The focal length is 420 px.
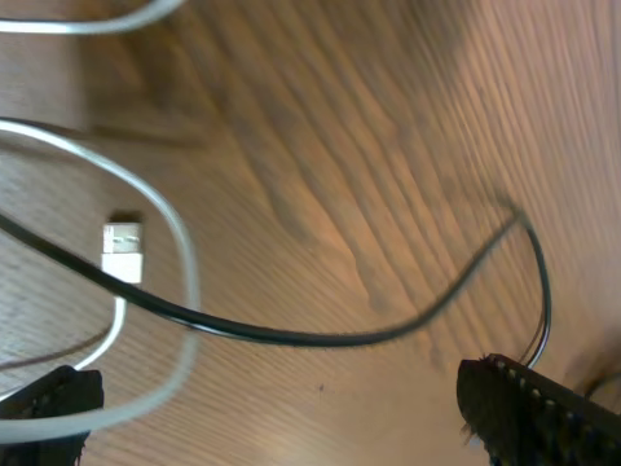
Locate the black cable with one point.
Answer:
(312, 338)

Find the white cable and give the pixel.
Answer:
(188,249)

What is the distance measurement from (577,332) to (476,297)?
16.2 cm

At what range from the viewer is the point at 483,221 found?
0.26 meters

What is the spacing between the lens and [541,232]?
29.3 cm

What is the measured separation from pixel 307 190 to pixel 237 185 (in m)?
0.03

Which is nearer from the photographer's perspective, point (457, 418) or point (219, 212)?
point (219, 212)

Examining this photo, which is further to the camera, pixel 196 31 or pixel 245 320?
pixel 245 320

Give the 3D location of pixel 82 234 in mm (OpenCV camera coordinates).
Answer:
(-86, 1, 151)

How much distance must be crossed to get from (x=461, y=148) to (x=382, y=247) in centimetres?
6.6

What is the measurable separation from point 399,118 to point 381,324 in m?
0.12

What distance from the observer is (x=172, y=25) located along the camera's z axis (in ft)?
0.45

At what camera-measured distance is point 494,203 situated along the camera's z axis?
257 mm

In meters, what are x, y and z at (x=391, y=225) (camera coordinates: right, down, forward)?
(0.042, -0.004, 0.225)

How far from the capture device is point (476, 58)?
0.674ft

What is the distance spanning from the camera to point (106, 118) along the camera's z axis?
13.9cm

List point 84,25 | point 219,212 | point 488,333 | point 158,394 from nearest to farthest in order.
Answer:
point 84,25, point 219,212, point 158,394, point 488,333

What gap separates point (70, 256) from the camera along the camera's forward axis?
0.15 m

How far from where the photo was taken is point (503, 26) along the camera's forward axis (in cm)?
20.5
